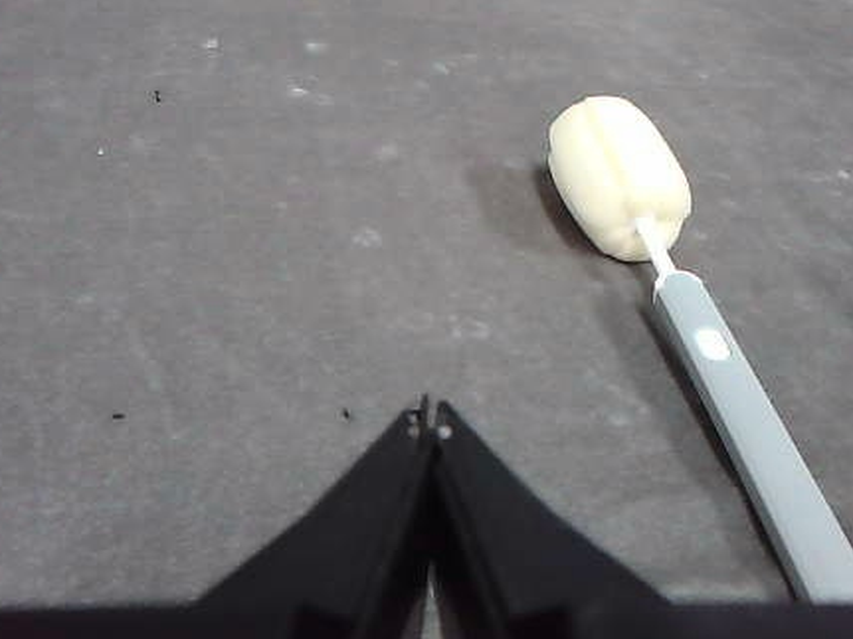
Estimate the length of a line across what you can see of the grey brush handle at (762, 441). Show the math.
Actual size ≈ 1.8 cm
Edges: (733, 457), (784, 431)
Size in the image = √((784 − 733)² + (457 − 431)²) = 57 px
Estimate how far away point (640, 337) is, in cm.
35.4
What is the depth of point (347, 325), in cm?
34.0
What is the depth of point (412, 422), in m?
0.122
